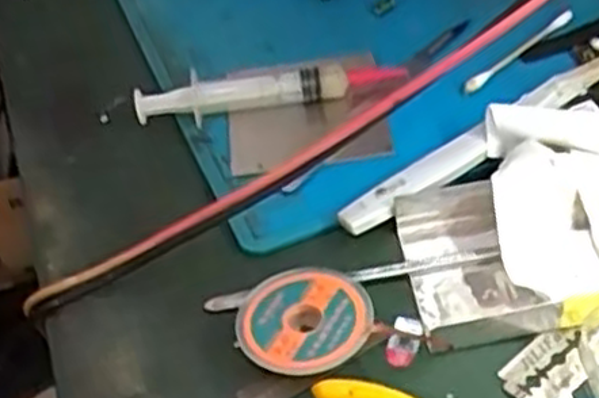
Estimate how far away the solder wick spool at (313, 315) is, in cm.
31.1
